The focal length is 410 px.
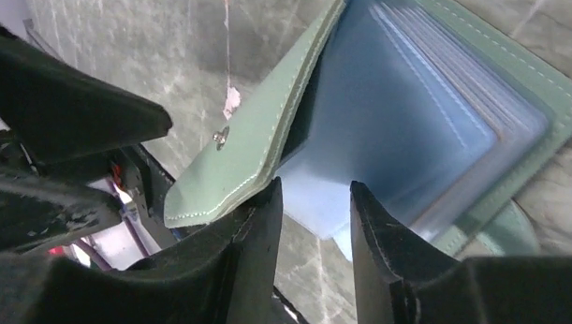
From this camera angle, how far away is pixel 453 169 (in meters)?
0.129

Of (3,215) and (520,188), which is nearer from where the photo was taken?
(520,188)

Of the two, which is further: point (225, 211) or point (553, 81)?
point (225, 211)

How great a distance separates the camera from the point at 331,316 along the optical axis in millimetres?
244

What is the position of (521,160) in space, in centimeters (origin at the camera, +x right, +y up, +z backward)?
(7.1, 0.0, -11.5)

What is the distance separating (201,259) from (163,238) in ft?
1.305

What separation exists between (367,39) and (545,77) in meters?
0.057

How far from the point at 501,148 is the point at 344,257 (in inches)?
4.50

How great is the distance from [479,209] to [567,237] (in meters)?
0.027

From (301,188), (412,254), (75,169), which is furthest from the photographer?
(75,169)

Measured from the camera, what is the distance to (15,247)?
157 mm

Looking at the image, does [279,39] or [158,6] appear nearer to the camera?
[279,39]

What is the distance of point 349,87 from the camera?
0.478ft

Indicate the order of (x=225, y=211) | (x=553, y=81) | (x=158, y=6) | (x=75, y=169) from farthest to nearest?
1. (x=75, y=169)
2. (x=158, y=6)
3. (x=225, y=211)
4. (x=553, y=81)

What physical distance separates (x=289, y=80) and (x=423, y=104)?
45 mm

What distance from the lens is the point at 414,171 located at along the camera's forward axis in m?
0.140

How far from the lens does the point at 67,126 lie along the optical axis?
204 mm

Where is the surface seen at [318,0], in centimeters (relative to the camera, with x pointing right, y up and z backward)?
(1.3, 6.4, -15.7)

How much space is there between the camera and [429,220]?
143 mm

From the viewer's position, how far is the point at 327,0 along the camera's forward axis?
0.153 m

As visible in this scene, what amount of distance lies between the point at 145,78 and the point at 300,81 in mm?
242

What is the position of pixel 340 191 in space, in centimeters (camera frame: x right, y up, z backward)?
(2.3, -1.2, -16.6)

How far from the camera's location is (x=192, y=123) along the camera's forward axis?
0.978 ft
